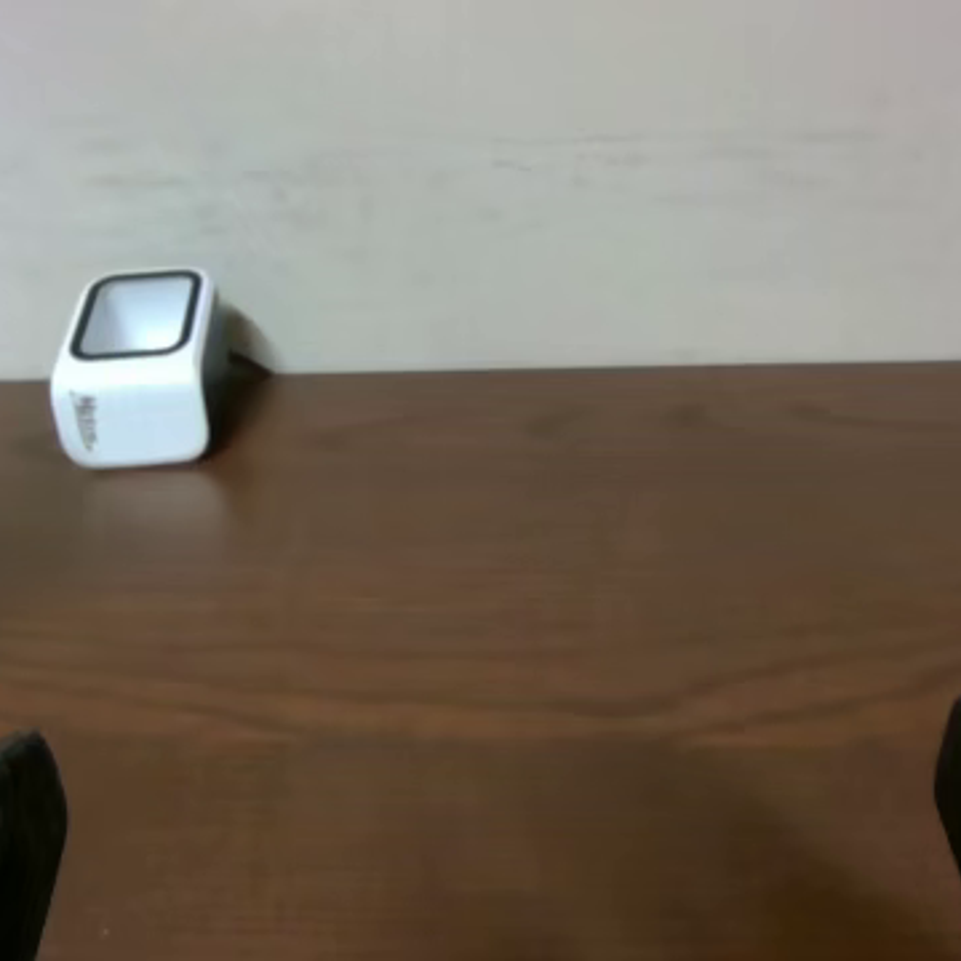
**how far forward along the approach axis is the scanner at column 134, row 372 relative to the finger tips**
15.3 inches

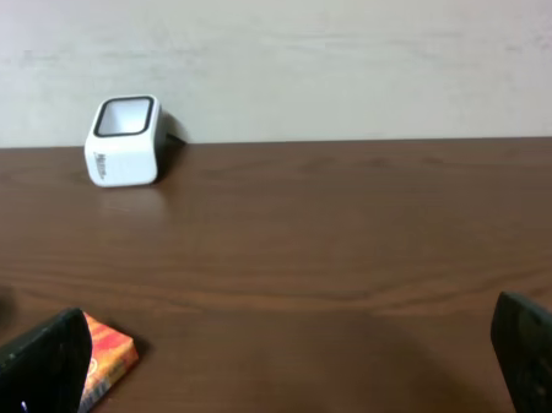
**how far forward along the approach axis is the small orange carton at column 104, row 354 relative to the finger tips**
4.7 inches

